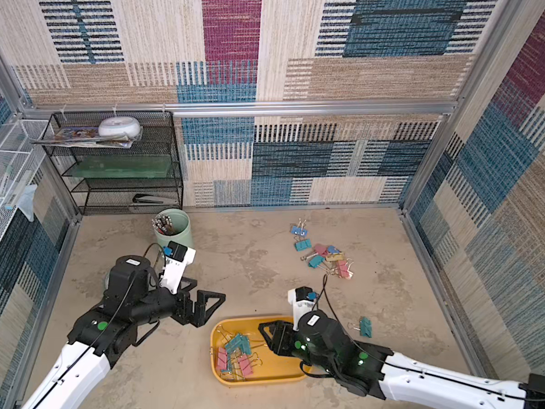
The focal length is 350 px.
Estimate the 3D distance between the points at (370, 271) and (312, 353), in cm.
52.5
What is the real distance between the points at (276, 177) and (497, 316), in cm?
72.0
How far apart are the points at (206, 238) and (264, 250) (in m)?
0.19
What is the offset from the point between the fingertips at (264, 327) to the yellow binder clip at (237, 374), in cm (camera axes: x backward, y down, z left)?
-4.1, 12.4, 6.2
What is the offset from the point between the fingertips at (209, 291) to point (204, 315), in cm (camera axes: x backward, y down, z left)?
7.3, 3.5, 0.6
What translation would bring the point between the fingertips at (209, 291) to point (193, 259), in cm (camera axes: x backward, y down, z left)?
6.9, -7.2, 2.8
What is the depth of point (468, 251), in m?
0.96
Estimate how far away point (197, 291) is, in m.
0.64
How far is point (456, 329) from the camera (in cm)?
98.3
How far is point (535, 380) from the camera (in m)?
0.45
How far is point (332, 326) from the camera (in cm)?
59.7
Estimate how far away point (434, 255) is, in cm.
112.6
